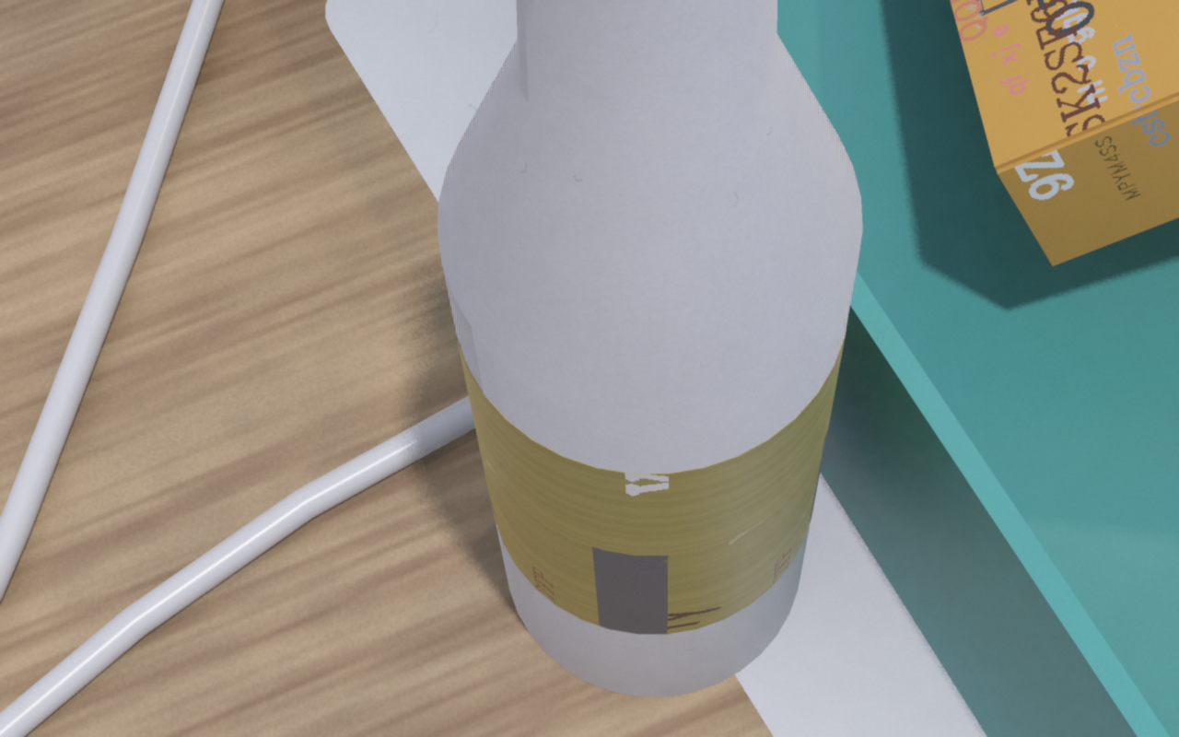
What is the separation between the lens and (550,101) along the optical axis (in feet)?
0.787

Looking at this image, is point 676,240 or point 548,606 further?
point 548,606

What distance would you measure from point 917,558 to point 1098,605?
1.75 inches

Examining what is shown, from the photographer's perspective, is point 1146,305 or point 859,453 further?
point 1146,305

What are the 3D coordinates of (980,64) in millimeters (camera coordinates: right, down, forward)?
(75, -58, 386)

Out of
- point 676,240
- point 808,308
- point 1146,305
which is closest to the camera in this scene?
point 676,240

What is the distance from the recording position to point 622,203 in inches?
9.74

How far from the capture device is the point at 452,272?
280 mm

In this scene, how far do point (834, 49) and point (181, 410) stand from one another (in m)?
0.166

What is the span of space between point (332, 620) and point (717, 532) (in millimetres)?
115

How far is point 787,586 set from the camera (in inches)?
14.93

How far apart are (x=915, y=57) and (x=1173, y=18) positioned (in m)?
0.094

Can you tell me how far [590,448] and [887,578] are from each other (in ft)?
0.445

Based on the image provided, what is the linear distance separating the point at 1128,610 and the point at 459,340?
0.548 ft

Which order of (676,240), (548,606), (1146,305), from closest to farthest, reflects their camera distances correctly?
(676,240), (548,606), (1146,305)

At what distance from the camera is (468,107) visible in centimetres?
45.7

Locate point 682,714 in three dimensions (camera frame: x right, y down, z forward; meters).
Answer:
(0.018, 0.068, 0.396)

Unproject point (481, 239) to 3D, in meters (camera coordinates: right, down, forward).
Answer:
(-0.014, -0.017, 0.269)

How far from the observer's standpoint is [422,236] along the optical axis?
1.455 ft

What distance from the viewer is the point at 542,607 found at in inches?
14.71

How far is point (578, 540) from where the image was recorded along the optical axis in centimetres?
32.5

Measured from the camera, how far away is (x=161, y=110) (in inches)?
17.80

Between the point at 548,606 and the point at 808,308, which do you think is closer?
the point at 808,308
